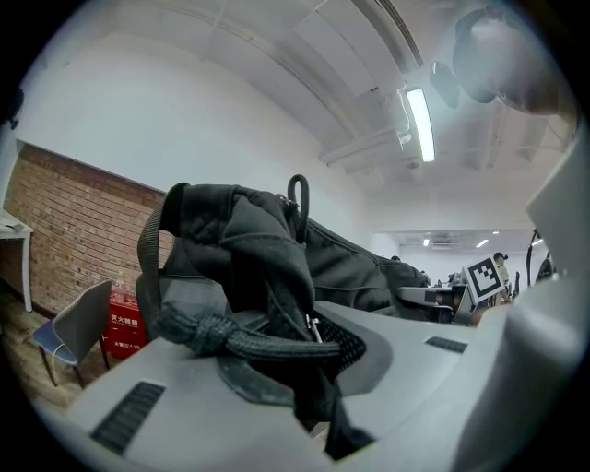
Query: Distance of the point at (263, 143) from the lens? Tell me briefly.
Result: Relative to the camera, the point at (263, 143) sits at a depth of 1293 mm.
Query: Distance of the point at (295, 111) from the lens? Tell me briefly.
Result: Relative to the camera, the point at (295, 111) sits at a depth of 1431 mm.
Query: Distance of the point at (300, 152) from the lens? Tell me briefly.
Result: Relative to the camera, the point at (300, 152) sits at a depth of 1618 mm.
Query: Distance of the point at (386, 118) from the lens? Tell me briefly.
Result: Relative to the camera, the point at (386, 118) sits at a depth of 1256 mm.
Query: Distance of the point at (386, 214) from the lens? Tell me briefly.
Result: Relative to the camera, the point at (386, 214) sits at a depth of 2532 mm.
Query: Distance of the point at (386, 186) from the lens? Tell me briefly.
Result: Relative to the camera, the point at (386, 186) sits at a depth of 2573 mm.
